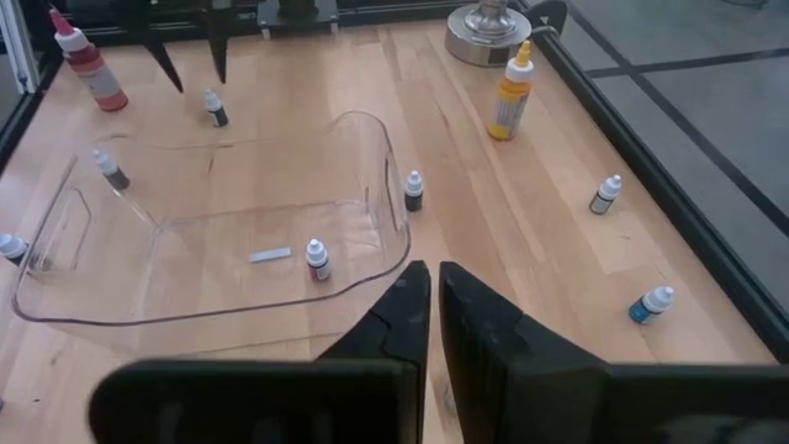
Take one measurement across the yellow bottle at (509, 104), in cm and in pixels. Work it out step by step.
Real size ≈ 11.0 cm
Endpoints: (498, 138), (530, 42)
Size in pixels = √((530 - 498)² + (138 - 42)²) = 101 px
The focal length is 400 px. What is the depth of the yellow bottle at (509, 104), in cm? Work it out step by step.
Distance from the camera = focal length · real size / size in pixels = 400 · 11.0 / 101 = 43.6 cm
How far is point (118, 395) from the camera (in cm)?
3.5
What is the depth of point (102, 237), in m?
0.39
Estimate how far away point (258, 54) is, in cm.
59.8
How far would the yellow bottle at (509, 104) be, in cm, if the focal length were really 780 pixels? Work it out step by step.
Distance from the camera = focal length · real size / size in pixels = 780 · 11.0 / 101 = 85.0 cm
